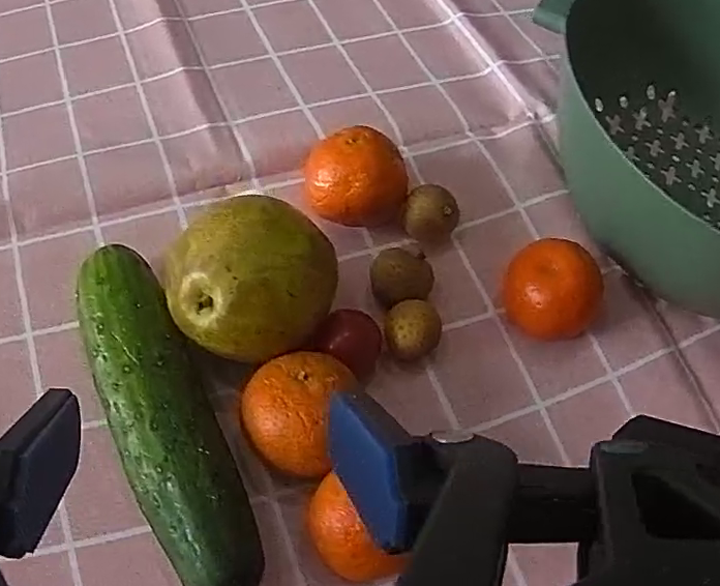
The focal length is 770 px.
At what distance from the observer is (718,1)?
0.378 m

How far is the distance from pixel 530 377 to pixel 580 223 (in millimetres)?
88

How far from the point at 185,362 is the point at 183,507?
0.055m

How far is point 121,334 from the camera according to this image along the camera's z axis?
0.889ft

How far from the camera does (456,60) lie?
42.5 centimetres

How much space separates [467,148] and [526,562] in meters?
0.205

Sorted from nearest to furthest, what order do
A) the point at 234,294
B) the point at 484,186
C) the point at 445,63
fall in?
the point at 234,294
the point at 484,186
the point at 445,63

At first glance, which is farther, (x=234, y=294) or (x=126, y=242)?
(x=126, y=242)

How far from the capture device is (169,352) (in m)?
0.272

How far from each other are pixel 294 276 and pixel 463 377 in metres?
0.091

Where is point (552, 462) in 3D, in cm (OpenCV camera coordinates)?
(8.0, 6.8, 30.2)

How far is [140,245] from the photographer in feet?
1.085

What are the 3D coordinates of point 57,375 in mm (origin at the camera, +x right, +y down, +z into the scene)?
(-121, 35, 294)

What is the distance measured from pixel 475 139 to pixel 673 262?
5.20 inches

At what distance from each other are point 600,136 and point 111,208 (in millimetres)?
217

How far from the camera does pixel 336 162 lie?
1.073 feet

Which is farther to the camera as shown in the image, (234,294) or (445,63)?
(445,63)

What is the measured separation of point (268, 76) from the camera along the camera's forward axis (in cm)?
40.1

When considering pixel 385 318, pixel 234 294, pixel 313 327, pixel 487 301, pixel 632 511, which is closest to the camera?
pixel 632 511

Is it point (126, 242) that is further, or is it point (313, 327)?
point (126, 242)

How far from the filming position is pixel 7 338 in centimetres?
29.8

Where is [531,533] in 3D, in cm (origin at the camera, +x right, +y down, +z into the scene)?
(2.5, 3.3, 10.2)

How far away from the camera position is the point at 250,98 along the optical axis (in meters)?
0.387
